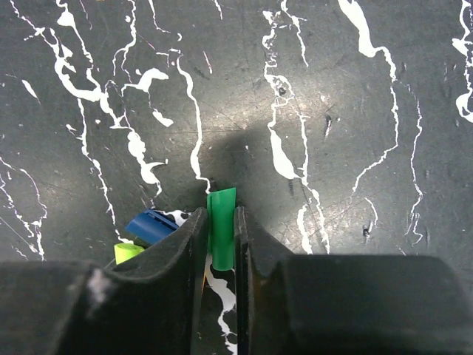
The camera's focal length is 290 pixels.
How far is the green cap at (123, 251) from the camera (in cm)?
14.5
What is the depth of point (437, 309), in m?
0.031
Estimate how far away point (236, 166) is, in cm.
15.1
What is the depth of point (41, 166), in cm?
15.0
